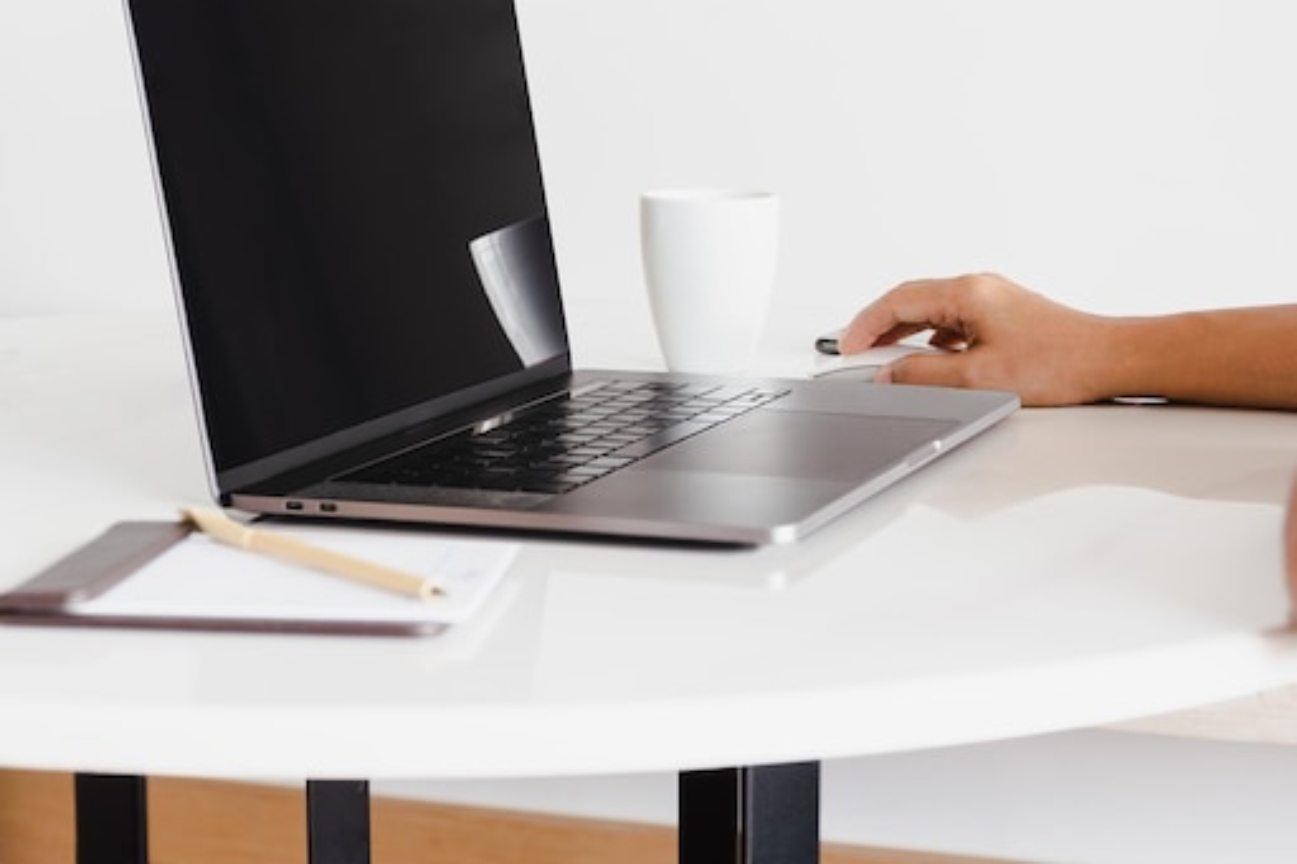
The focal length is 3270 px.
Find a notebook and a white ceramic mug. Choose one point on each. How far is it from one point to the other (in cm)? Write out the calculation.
Notebook: pixel (431, 259), depth ≈ 151.6 cm
White ceramic mug: pixel (708, 274), depth ≈ 168.0 cm
Gap in the image plane ≈ 12.4 cm
Depth gap = 168.0 - 151.6 = 16.4 cm
Total distance = sqrt(gap in the image plane^2 + depth gap^2) = sqrt(12.4^2 + 16.4^2) = 20.6 cm
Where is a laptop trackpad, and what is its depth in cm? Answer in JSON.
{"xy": [801, 447], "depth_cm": 140.2}
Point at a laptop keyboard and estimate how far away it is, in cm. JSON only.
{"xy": [571, 437], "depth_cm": 142.2}
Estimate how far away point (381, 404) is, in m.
1.430
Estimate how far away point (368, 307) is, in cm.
144.2
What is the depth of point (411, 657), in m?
1.132
